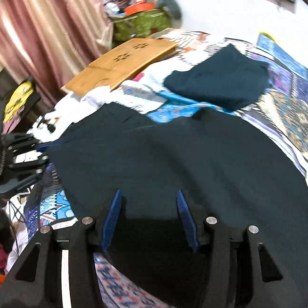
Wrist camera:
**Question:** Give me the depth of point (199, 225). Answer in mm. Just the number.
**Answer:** 71

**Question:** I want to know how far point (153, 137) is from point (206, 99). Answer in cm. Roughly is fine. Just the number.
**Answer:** 20

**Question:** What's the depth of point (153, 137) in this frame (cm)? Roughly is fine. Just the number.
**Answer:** 18

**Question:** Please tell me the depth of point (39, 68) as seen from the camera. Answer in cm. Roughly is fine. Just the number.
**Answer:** 88

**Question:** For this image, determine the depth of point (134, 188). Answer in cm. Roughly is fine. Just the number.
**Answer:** 15

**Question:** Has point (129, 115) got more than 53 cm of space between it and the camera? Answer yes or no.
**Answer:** No

